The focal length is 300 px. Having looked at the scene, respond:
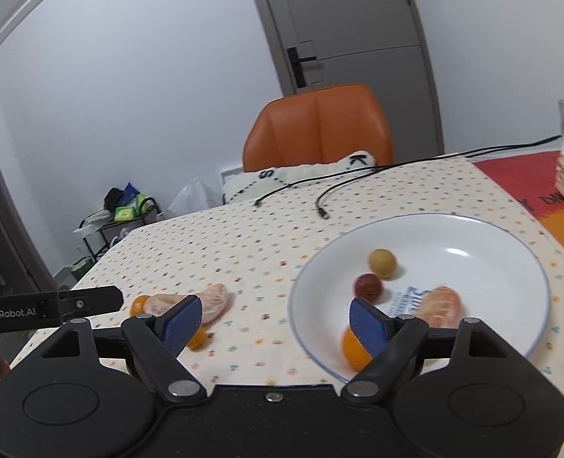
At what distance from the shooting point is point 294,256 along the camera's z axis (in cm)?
36.2

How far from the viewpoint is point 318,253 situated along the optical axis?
281 millimetres

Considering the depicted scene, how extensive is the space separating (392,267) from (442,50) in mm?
1509

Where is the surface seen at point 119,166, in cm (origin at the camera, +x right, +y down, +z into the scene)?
(-111.0, -42.9, 185.2)

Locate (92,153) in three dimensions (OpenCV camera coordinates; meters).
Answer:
(-1.339, -0.534, 1.817)

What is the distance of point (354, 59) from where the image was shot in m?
1.45

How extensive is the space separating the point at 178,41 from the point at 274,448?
191.8 centimetres

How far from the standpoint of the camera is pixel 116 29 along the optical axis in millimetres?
1412

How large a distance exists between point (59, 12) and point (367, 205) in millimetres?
2451

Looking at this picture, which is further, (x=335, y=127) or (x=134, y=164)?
(x=134, y=164)

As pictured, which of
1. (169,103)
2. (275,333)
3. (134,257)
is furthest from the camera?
(169,103)

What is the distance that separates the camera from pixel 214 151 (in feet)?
5.83

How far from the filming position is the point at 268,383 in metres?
0.21

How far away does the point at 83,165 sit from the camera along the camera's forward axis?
1861mm

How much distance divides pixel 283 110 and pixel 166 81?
1.09m

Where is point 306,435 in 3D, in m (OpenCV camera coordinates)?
(0.004, 0.036, 0.045)

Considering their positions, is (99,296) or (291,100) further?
(291,100)

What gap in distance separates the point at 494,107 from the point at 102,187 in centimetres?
239.2

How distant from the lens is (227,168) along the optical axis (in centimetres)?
181.3

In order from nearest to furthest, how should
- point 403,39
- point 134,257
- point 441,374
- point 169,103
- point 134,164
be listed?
1. point 441,374
2. point 134,257
3. point 403,39
4. point 169,103
5. point 134,164

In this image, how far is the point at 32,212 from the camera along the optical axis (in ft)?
6.78

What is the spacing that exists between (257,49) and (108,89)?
1008mm
